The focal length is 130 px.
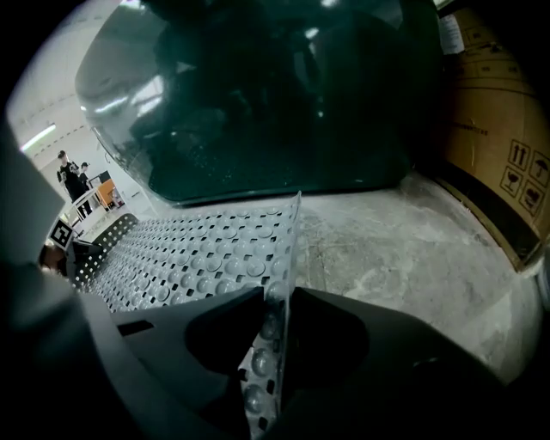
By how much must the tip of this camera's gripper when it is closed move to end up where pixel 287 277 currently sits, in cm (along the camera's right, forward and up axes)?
(1.7, 1.4, 0.0)

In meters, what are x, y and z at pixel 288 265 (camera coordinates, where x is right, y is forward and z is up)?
(0.012, 0.131, -0.044)

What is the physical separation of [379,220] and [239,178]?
0.250 meters

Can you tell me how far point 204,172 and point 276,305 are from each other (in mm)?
265

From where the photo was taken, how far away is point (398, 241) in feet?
0.420

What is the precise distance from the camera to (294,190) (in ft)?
0.804

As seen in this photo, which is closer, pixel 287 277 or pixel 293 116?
pixel 287 277

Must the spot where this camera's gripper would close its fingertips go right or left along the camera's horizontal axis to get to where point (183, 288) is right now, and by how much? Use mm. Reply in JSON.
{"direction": "left", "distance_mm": 102}

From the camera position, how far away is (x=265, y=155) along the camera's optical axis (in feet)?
0.649

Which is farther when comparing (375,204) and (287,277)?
(375,204)

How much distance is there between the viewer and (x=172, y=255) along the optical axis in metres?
0.170

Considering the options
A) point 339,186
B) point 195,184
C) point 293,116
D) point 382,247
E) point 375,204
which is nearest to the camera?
point 382,247

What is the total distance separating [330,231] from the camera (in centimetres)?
16.6

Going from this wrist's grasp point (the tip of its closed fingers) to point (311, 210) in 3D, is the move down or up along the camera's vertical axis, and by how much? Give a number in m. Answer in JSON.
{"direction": "up", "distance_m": 0.072}

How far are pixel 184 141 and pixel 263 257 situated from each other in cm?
24.9

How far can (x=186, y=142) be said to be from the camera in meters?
0.189

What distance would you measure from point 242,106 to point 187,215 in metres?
0.267

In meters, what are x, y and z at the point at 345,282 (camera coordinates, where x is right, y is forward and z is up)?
(0.066, 0.110, -0.058)

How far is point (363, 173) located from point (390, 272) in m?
0.170

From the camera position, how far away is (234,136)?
0.585ft

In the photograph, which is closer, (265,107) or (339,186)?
(265,107)

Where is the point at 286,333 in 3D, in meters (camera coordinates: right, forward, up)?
(0.008, 0.090, -0.094)

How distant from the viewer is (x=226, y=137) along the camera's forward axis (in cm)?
18.1

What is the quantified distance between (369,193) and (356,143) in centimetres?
10.6

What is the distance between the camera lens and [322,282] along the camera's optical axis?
0.380 ft

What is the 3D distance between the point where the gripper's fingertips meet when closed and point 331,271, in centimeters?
6.4

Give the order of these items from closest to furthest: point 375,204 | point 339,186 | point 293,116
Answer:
1. point 293,116
2. point 375,204
3. point 339,186
